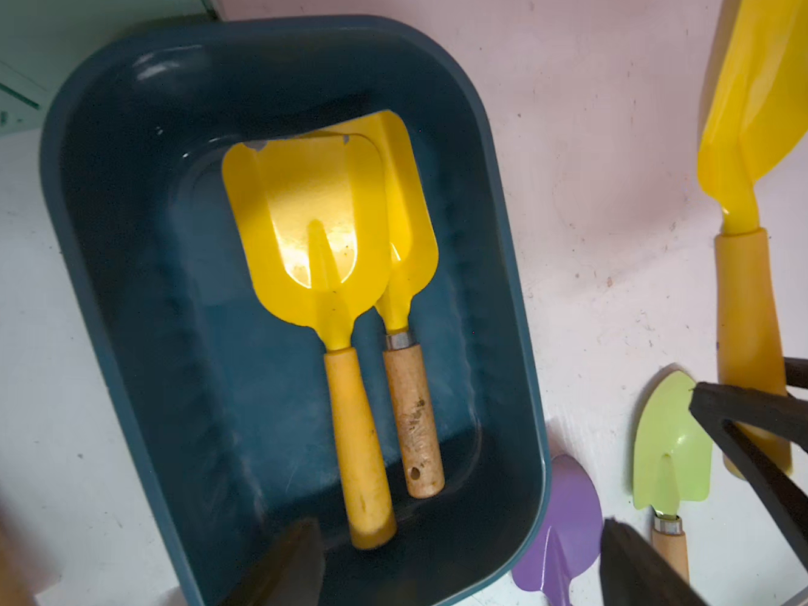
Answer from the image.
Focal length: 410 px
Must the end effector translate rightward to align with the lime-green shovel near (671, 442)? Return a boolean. True
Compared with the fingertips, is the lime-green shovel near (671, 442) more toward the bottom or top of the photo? Top
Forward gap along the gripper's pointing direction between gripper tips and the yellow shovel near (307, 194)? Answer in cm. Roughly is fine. 13
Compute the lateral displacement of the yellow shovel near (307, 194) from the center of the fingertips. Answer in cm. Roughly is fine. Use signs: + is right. -7
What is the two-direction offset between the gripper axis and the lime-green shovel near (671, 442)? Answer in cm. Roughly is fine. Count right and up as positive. [16, -13]
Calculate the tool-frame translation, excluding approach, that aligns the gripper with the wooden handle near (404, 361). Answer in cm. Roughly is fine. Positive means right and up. [-3, -3]
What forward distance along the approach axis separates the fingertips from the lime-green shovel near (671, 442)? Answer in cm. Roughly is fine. 17
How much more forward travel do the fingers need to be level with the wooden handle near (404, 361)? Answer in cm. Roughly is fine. 12
